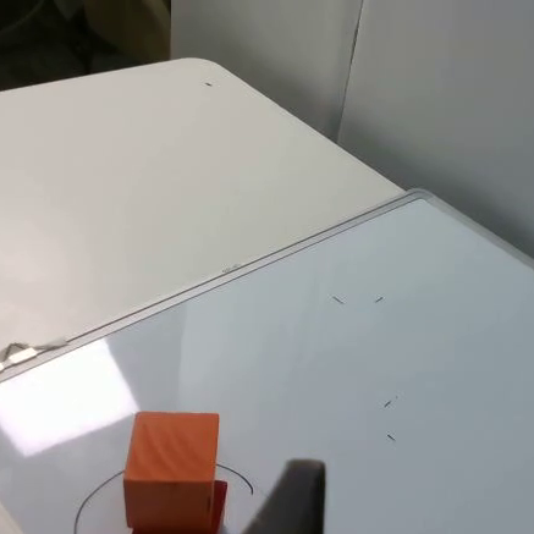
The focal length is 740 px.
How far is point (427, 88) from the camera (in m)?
0.896
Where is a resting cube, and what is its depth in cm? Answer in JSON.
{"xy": [170, 463], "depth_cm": 42.3}
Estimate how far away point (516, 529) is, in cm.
56.0
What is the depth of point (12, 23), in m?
2.544
